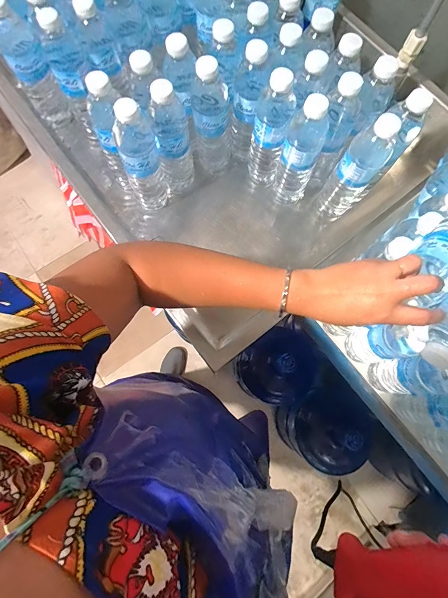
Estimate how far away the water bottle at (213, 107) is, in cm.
53.5
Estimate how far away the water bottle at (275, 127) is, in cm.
53.2
